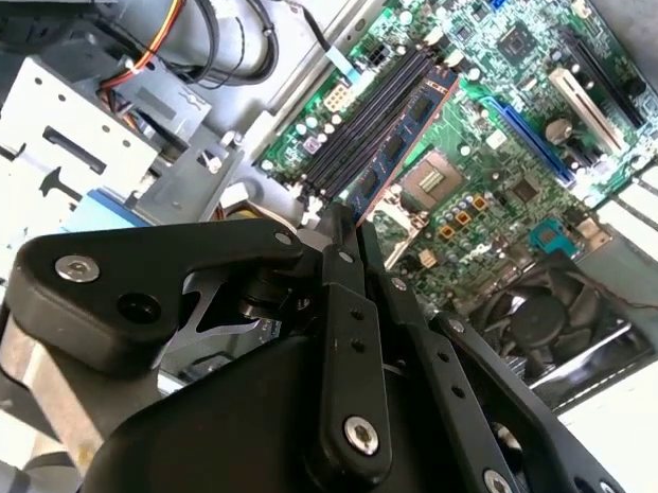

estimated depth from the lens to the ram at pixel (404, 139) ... 14.9 centimetres
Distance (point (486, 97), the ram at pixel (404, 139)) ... 20.5 centimetres
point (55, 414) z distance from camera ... 6.5 centimetres
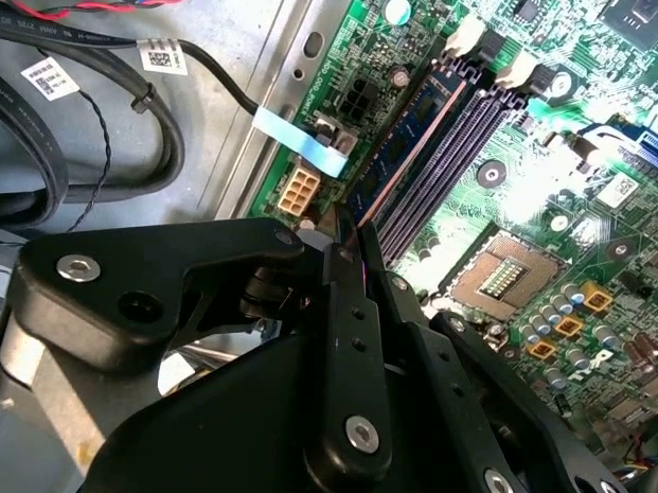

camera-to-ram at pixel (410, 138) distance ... 14.9 centimetres
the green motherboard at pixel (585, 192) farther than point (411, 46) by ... 2.9 centimetres
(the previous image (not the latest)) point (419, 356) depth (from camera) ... 8.8 centimetres
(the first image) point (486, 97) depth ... 31.5 centimetres
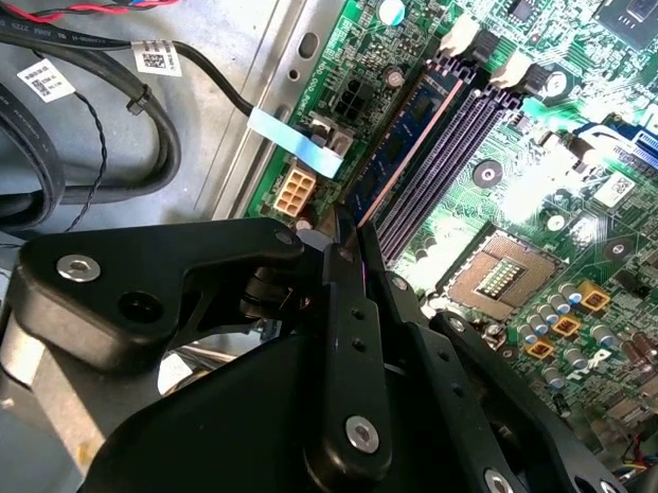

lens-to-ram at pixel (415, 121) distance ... 14.6 centimetres
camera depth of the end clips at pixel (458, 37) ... 12.8 centimetres
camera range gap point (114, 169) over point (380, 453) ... 12.3 centimetres
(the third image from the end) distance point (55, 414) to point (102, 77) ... 27.2 centimetres
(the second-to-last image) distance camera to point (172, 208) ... 19.4 centimetres
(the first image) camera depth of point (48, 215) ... 20.8 centimetres
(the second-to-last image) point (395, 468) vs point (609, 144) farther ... point (609, 144)
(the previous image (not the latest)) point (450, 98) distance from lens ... 13.9 centimetres
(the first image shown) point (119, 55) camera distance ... 26.7 centimetres
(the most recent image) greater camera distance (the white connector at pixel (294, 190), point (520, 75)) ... the white connector at pixel (294, 190)
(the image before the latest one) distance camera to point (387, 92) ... 15.2 centimetres
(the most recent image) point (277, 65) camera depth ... 16.0 centimetres
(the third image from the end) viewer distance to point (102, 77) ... 27.4 centimetres
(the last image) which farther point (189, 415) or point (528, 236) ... point (528, 236)
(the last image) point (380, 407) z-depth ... 6.9 centimetres
